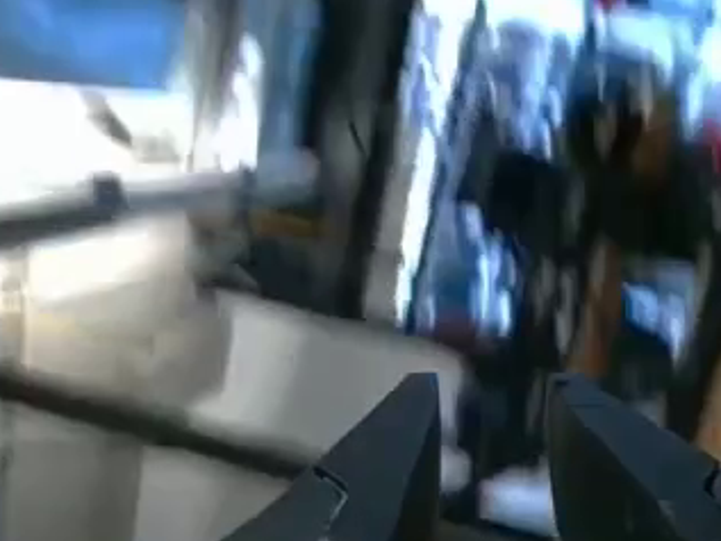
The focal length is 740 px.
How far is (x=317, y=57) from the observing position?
178.05 inches

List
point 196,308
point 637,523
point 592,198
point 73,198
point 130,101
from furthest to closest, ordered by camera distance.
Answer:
point 196,308, point 130,101, point 73,198, point 592,198, point 637,523

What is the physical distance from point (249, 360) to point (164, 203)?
3.474ft

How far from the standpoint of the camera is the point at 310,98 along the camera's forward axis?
4.597m

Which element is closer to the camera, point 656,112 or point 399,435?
point 399,435

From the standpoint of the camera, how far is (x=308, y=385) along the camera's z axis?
174.99 inches

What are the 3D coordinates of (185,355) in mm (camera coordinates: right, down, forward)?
(-1079, 536, 4770)

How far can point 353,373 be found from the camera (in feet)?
14.352

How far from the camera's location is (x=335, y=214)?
4.796m

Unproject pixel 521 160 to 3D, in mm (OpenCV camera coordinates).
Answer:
(130, -88, 586)

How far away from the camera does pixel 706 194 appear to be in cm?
69.9

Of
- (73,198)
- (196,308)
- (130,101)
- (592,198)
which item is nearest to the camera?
(592,198)

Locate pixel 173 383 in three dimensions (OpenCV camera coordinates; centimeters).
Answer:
(-114.1, 70.1, 473.1)

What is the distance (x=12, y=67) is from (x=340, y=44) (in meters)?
1.971

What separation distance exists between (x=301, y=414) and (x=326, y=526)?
4.472 m

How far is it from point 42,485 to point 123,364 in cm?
77.1

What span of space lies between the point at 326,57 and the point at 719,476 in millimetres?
4620

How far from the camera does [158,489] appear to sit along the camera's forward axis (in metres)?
4.389

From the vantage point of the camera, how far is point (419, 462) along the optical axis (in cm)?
7.6

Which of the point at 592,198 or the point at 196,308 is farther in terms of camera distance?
the point at 196,308

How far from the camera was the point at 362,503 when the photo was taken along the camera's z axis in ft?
0.222

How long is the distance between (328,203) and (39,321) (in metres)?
1.774
